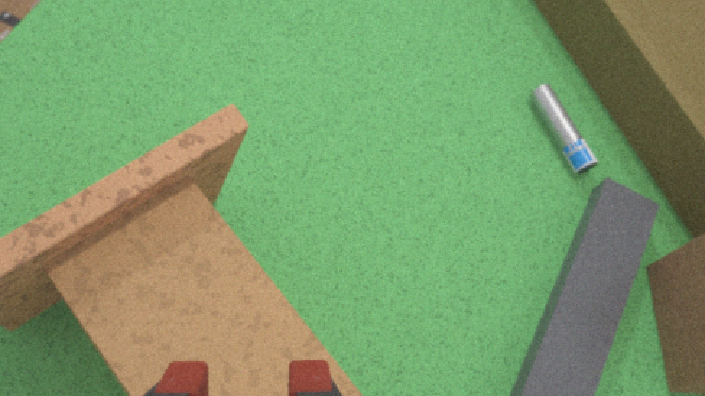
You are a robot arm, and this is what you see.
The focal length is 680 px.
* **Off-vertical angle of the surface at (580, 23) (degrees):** 0 deg
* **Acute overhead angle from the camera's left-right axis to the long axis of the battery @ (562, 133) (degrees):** 66 deg
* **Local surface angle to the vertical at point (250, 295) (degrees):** 90 deg
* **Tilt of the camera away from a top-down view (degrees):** 28 deg
